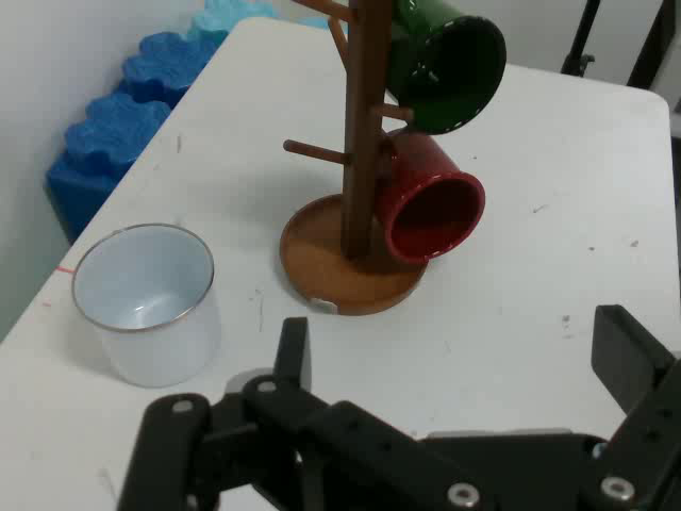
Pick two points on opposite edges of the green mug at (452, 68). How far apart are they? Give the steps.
Real span ~ 8.7 cm
Opposite edges: (389, 63), (503, 72)
Span in pixels = sqrt((503 - 389)**2 + (72 - 63)**2) = 114 px
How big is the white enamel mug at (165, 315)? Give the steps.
Real span ~ 13.5 cm
Opposite edges: (114, 232), (199, 370)
Span in pixels = sqrt((199 - 114)**2 + (370 - 232)**2) = 162 px
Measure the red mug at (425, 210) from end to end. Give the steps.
Real span ~ 10.3 cm
Opposite edges: (410, 262), (443, 151)
Span in pixels = sqrt((443 - 410)**2 + (262 - 151)**2) = 116 px
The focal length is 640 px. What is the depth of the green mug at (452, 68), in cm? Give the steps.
Distance = focal length * real span / span in pixels = 640 * 8.7 / 114 = 48.8 cm
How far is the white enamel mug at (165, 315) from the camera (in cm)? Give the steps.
Distance = focal length * real span / span in pixels = 640 * 13.5 / 162 = 53.3 cm
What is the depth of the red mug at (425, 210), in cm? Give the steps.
Distance = focal length * real span / span in pixels = 640 * 10.3 / 116 = 56.8 cm
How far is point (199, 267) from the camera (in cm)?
54.6
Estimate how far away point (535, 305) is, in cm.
61.8
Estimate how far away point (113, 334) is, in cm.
47.4
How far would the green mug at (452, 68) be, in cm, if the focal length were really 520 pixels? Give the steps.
Distance = focal length * real span / span in pixels = 520 * 8.7 / 114 = 39.7 cm
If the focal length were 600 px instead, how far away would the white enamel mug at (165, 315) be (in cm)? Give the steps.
Distance = focal length * real span / span in pixels = 600 * 13.5 / 162 = 50.0 cm
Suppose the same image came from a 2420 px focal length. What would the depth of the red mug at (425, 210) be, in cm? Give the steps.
Distance = focal length * real span / span in pixels = 2420 * 10.3 / 116 = 214.9 cm
